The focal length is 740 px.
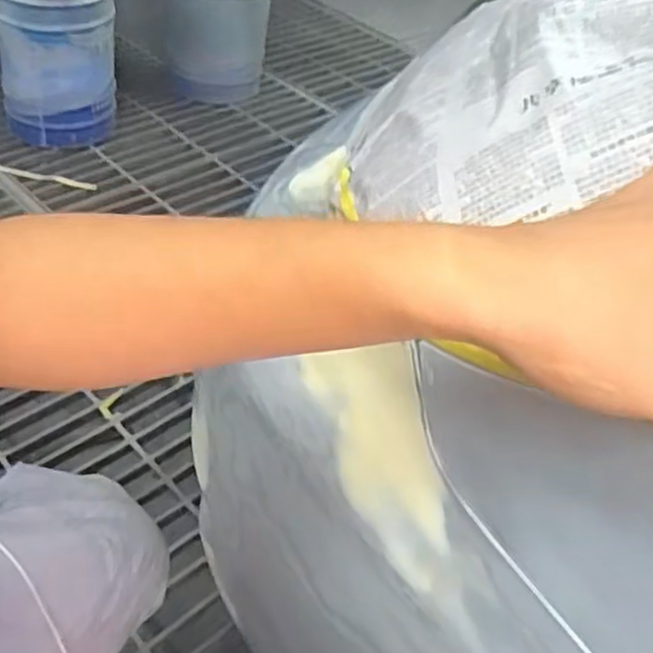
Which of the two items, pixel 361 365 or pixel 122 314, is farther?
pixel 361 365

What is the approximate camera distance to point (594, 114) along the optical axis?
0.356 meters

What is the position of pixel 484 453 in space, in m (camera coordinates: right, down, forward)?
(0.072, 0.060, 0.371)

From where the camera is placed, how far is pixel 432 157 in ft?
1.385

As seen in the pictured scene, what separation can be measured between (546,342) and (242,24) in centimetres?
173.8

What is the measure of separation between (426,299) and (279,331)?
6.1 centimetres

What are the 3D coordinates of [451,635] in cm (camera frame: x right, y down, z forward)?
(6.0, 15.6, 39.0)

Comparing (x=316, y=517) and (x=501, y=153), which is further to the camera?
(x=316, y=517)

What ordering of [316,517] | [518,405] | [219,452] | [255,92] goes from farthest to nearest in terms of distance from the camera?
[255,92]
[219,452]
[316,517]
[518,405]

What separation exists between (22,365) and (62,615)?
36.3 centimetres

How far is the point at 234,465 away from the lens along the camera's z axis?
20.47 inches

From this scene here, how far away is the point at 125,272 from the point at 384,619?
0.823 feet

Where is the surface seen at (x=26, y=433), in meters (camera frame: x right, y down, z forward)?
(-0.472, 0.169, 1.106)

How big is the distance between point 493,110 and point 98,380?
248 mm

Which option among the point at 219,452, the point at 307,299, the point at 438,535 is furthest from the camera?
the point at 219,452

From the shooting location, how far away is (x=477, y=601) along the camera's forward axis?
1.240 feet

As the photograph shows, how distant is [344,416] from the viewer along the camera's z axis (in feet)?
1.441

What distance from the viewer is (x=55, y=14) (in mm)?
1411

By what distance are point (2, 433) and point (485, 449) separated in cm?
92.2

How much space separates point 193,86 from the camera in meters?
1.983

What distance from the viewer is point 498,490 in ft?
1.200

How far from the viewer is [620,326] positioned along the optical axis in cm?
25.4
